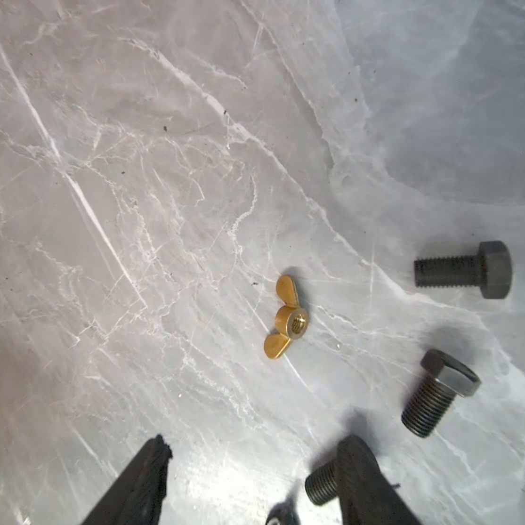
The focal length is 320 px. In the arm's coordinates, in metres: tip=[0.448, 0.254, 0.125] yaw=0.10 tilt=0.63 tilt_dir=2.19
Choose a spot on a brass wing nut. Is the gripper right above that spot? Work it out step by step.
Brass wing nut: pixel (293, 319)
Going straight down, the gripper lands at: (307, 374)
Gap right in the image ≈ -0.006 m
Gap up in the image ≈ 0.033 m
Image right, in the arm's axes = (cos(yaw), sin(yaw)) = (cos(0.10), sin(0.10)) = (0.995, 0.100)
Image up, in the arm's axes = (-sin(yaw), cos(yaw)) = (-0.100, 0.995)
Move = gap right × image right + gap up × image up = -0.006 × (0.995, 0.100) + 0.033 × (-0.100, 0.995) = (-0.009, 0.032) m
Goal = tip + move = (0.448, 0.254) + (-0.009, 0.032) = (0.439, 0.286) m
Distance to move = √((-0.009)² + 0.032²) = 0.033 m
Lined up (within 0.02 m)? 0.033 ≥ 0.02, so no
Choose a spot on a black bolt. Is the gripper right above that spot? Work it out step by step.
Black bolt: pixel (484, 269)
Going straight down, the gripper lands at: (307, 374)
Gap right in the image ≈ 0.088 m
Gap up in the image ≈ 0.056 m
Image right, in the arm's axes = (cos(yaw), sin(yaw)) = (cos(0.10), sin(0.10)) = (0.995, 0.100)
Image up, in the arm's axes = (-sin(yaw), cos(yaw)) = (-0.100, 0.995)
Move = gap right × image right + gap up × image up = 0.088 × (0.995, 0.100) + 0.056 × (-0.100, 0.995) = (0.082, 0.065) m
Goal = tip + move = (0.448, 0.254) + (0.082, 0.065) = (0.530, 0.319) m
Distance to move = √(0.082² + 0.065²) = 0.105 m
Lined up (within 0.02 m)? 0.105 ≥ 0.02, so no
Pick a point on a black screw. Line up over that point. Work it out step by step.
Black screw: pixel (450, 379)
Going straight down, the gripper lands at: (307, 374)
Gap right in the image ≈ 0.072 m
Gap up in the image ≈ 0.008 m
Image right, in the arm's axes = (cos(yaw), sin(yaw)) = (cos(0.10), sin(0.10)) = (0.995, 0.100)
Image up, in the arm's axes = (-sin(yaw), cos(yaw)) = (-0.100, 0.995)
Move = gap right × image right + gap up × image up = 0.072 × (0.995, 0.100) + 0.008 × (-0.100, 0.995) = (0.071, 0.015) m
Goal = tip + move = (0.448, 0.254) + (0.071, 0.015) = (0.519, 0.269) m
Distance to move = √(0.071² + 0.015²) = 0.073 m
Already lined up (within 0.02 m)? 0.073 ≥ 0.02, so no
